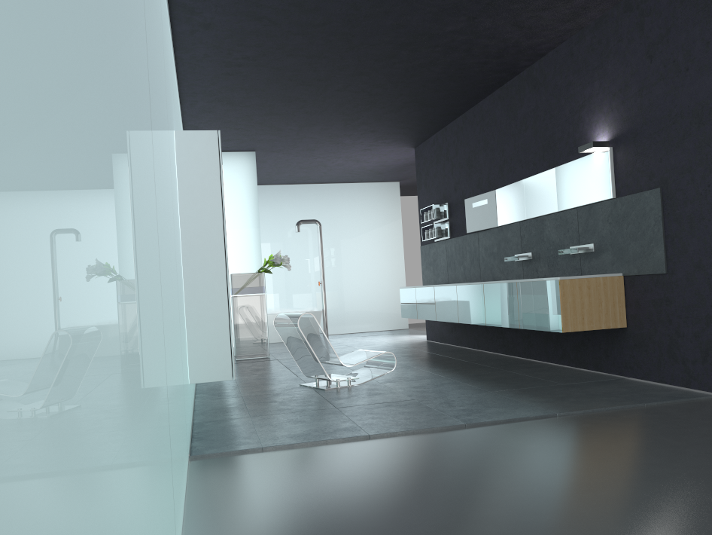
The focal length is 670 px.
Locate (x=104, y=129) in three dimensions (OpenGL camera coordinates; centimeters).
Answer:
(-48, 26, -127)

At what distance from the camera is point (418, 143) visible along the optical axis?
1275 centimetres

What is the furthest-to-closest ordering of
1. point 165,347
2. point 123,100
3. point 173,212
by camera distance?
point 173,212
point 165,347
point 123,100

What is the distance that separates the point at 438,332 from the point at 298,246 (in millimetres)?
5309

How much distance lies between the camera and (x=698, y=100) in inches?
225

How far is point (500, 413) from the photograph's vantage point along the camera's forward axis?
5444mm

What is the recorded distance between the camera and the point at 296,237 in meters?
16.5

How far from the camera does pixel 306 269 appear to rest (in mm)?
16486

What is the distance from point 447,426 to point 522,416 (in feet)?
2.13

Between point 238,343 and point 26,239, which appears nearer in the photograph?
point 26,239

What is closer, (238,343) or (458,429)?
(458,429)

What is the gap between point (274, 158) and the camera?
13.3 metres

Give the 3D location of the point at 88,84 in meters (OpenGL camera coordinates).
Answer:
(-0.44, 0.30, -1.11)

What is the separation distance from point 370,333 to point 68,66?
15459mm

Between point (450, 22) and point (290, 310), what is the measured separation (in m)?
9.35

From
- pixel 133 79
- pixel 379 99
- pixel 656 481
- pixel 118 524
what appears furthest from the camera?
pixel 379 99

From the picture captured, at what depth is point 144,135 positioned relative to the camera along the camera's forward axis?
229cm

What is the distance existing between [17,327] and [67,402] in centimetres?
22

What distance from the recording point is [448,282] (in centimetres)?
1172

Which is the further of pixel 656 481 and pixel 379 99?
pixel 379 99

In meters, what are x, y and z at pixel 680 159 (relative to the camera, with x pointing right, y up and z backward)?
(2.90, 0.96, -5.96)

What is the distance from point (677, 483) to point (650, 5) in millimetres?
4682

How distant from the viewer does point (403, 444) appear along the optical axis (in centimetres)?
467
